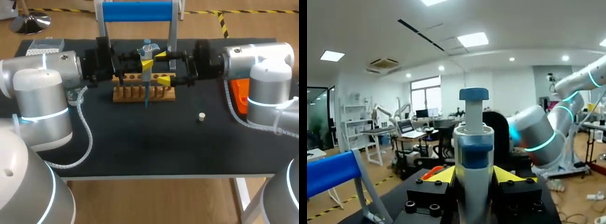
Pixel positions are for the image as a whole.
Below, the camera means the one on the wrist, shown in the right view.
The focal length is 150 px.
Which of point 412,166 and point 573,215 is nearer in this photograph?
point 573,215

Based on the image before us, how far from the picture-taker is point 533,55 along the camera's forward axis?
3584 mm

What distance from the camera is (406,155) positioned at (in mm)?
2561

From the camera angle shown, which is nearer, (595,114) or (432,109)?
(595,114)

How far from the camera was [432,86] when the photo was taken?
232.80 inches

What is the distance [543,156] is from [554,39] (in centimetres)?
362.5

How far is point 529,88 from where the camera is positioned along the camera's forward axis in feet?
15.581

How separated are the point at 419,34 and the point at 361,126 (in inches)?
133.61

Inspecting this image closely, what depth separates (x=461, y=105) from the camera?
5.572 metres

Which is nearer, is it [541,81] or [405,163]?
[405,163]

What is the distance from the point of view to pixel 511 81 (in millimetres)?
4938

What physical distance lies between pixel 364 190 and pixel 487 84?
4907 mm

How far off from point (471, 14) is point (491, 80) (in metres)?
3.374

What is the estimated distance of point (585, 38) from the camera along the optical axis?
2.075 m

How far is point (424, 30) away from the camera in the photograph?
7.975ft

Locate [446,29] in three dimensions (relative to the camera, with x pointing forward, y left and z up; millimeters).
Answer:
(2477, 230, 1590)

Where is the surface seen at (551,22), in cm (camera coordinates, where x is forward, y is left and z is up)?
(193.0, -173.5, 173.8)
